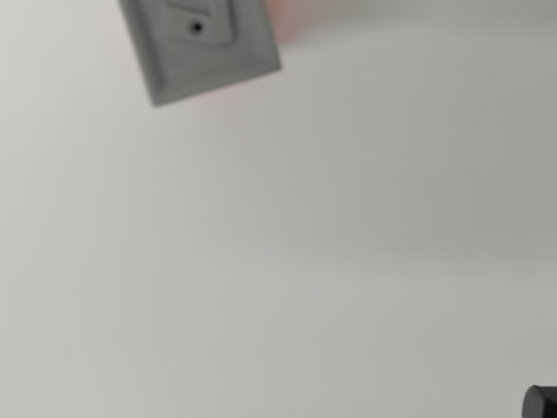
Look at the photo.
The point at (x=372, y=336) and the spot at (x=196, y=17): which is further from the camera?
point at (x=372, y=336)
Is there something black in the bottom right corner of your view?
Yes, part of a black object shows in that corner.
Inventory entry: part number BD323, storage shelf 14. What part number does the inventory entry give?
The inventory entry gives part number BD323.
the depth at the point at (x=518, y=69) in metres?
0.409
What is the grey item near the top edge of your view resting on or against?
a plain, pale surface
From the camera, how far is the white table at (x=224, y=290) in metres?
0.438
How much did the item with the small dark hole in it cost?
I can't tell its price from the photo.
